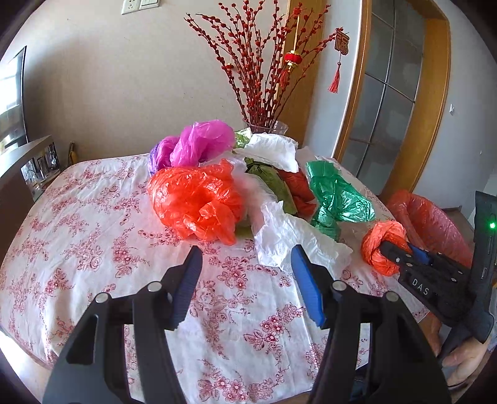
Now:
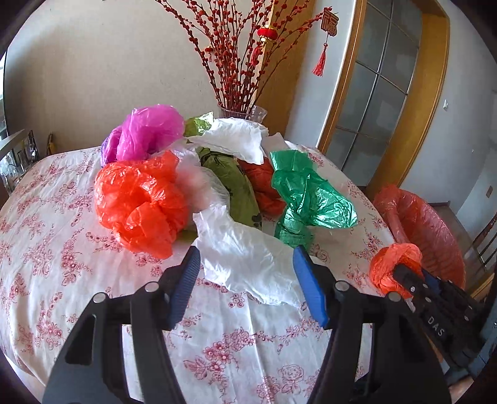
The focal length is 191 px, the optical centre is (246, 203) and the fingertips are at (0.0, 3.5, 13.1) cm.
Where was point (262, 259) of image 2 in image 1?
[309, 242]
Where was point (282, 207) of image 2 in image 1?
[313, 208]
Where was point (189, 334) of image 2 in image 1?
[248, 311]
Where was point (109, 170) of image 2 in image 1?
[169, 174]
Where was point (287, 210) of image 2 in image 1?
[320, 208]
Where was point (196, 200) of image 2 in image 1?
[250, 200]
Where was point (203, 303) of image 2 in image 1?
[258, 284]
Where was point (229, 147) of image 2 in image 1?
[269, 158]
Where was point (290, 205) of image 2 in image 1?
[323, 204]
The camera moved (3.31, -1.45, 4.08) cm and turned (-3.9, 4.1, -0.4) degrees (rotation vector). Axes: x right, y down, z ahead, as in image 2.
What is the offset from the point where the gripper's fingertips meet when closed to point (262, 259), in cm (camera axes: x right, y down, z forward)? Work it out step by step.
In image 1: (309, 242)
Lens distortion: too large to triangulate
Estimated depth ≈ 12.6 cm
Right of the camera ≈ 1.1 cm
Down from the camera ≈ 3.9 cm
From the fingertips = (right, down, depth) − fingertips = (1.1, 3.9, 12.6) − (0.0, 3.5, 13.1) = (1.1, 0.4, -0.5) cm
Between the fingers? yes
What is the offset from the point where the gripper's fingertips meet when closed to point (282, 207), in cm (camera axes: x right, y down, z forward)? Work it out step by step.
In image 1: (313, 208)
Lens distortion: too large to triangulate
Estimated depth ≈ 22.7 cm
Right of the camera = (x − centre x) × depth / focal length = (282 − 246) × 22.7 / 191 = 4.3 cm
Down from the camera = (y − centre y) × depth / focal length = (207 − 203) × 22.7 / 191 = 0.5 cm
From the fingertips = (right, down, depth) − fingertips = (4.3, 0.5, 22.7) − (0.0, 3.5, 13.1) = (4.3, -3.0, 9.6) cm
Between the fingers? no
